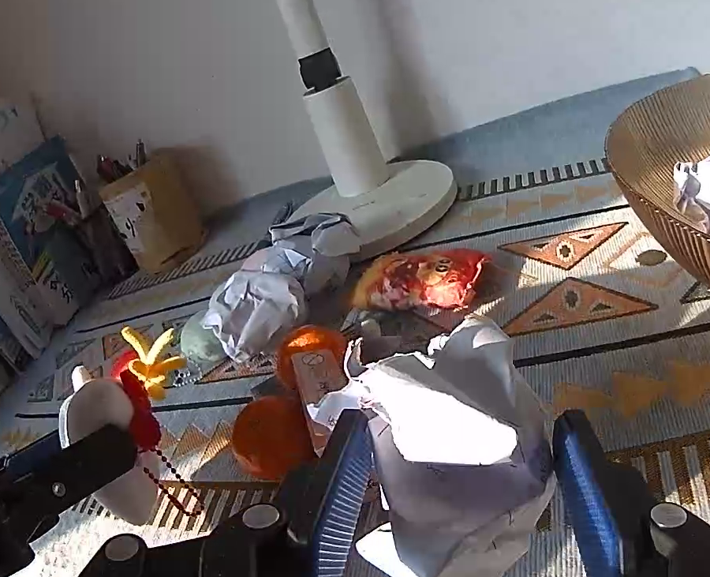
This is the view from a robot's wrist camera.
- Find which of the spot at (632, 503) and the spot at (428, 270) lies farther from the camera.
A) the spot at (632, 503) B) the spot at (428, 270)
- B) the spot at (428, 270)
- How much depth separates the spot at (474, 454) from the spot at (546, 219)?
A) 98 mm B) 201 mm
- B) 201 mm
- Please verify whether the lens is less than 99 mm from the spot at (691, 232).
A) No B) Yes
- A) No
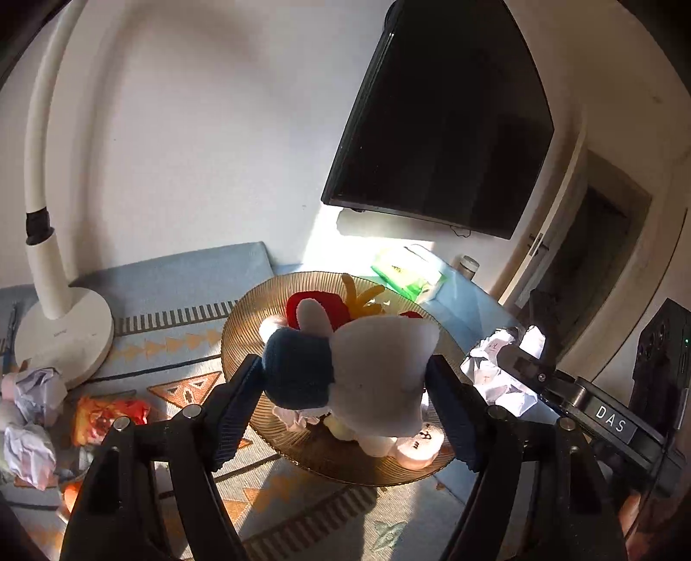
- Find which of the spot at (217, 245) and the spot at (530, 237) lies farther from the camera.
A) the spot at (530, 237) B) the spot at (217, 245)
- A) the spot at (530, 237)
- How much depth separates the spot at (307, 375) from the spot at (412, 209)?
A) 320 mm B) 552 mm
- A) 320 mm
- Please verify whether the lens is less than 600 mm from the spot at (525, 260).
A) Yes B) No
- B) No
